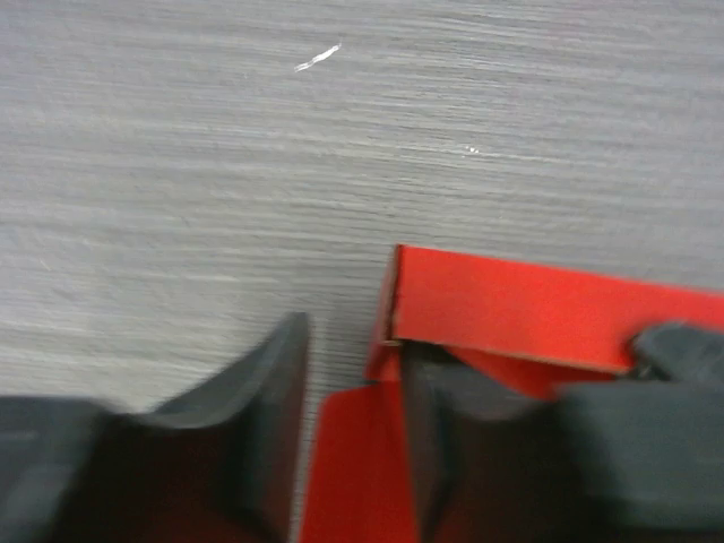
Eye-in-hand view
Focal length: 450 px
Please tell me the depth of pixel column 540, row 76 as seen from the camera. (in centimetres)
20.6
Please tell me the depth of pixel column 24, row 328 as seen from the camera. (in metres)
0.173
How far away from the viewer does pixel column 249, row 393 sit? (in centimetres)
8.1
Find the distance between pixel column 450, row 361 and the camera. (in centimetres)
10.0
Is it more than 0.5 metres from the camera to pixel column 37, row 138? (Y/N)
N.
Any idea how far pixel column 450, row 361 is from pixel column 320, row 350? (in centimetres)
8.2
